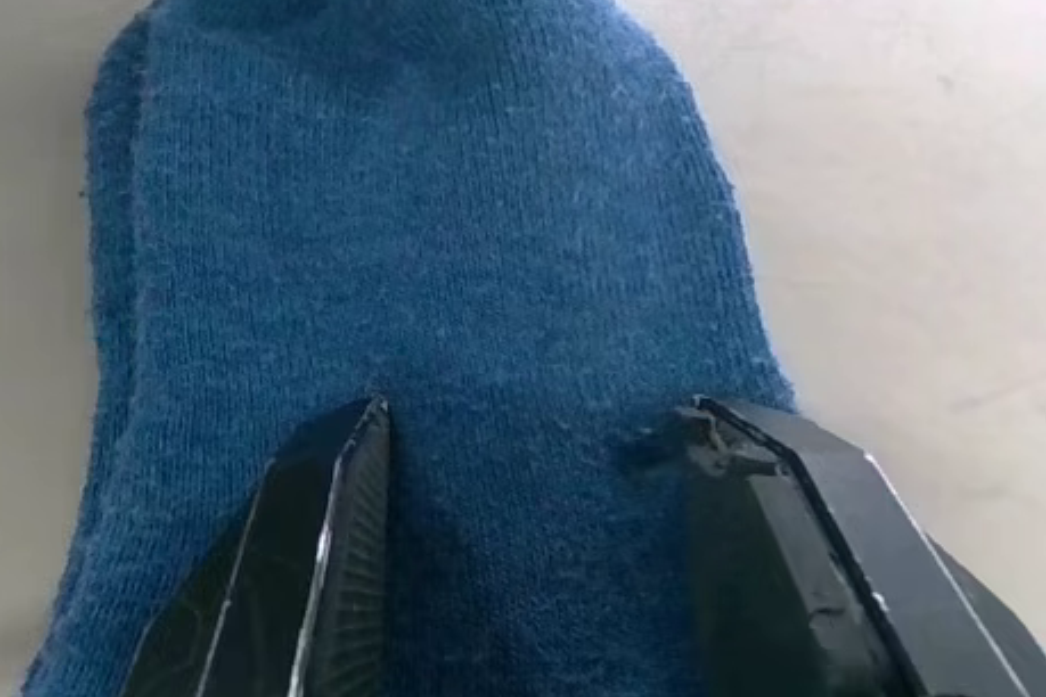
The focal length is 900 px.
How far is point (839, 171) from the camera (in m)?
0.14
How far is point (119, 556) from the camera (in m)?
0.09
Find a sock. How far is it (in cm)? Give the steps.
Pixel: (399, 167)
Edge pixels: (99, 345), (789, 401)
Span in the image = √((789 − 99)² + (401 − 345)²) = 692 px
Physical span ≈ 8.1 cm
Depth = focal length × physical span / span in the image = 900 × 8.1 / 692 = 10.5 cm
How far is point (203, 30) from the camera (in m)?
0.12
